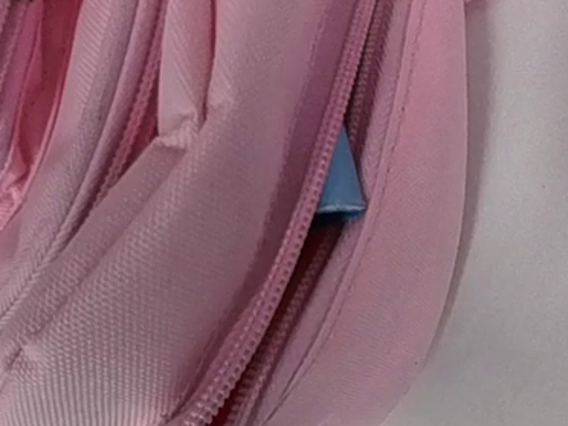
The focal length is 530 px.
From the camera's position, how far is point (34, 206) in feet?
0.30

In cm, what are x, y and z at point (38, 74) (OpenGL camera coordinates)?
(-4.7, 2.9, -9.4)

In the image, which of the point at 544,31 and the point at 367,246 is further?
the point at 544,31

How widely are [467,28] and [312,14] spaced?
0.09m

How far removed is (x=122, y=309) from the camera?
0.07 meters

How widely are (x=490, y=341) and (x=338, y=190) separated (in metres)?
0.08

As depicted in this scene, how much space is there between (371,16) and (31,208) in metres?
0.08

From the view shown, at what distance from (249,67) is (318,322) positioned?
0.05 meters

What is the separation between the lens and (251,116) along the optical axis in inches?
3.31

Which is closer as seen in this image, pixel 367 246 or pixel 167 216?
pixel 167 216

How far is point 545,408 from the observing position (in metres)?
0.13

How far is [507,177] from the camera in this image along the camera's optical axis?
14.4 centimetres

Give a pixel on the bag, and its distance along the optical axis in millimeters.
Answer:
[106, 254], 75 millimeters

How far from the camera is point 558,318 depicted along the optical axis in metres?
0.13

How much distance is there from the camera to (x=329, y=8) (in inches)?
3.76

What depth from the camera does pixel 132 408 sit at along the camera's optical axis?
0.250 ft

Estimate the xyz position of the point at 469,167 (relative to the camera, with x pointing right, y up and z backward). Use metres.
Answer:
(0.055, 0.014, -0.150)
